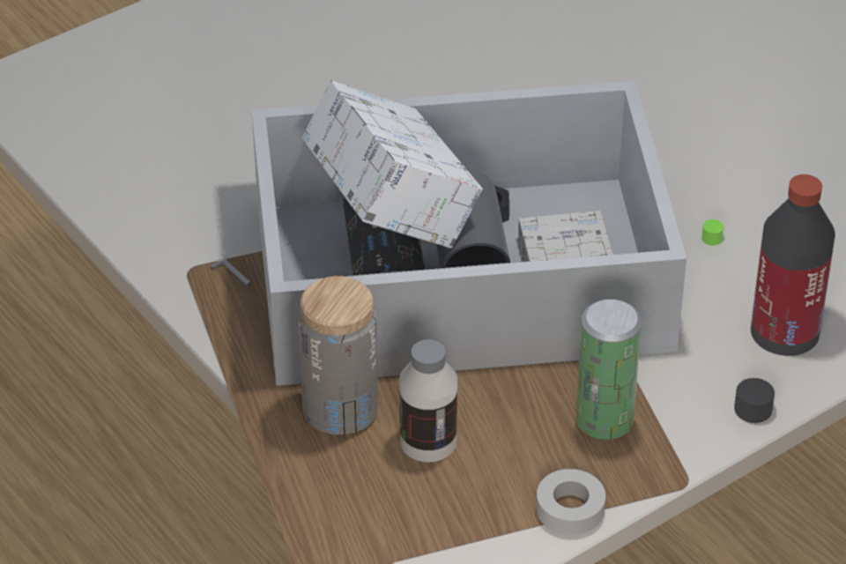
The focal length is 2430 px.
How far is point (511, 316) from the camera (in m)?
2.241
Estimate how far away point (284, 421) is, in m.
2.233
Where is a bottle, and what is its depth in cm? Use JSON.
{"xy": [793, 271], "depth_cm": 222.1}
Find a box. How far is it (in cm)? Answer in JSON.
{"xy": [391, 165], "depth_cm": 219.1}
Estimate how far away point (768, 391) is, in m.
2.228
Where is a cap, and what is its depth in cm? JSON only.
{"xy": [754, 400], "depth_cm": 222.0}
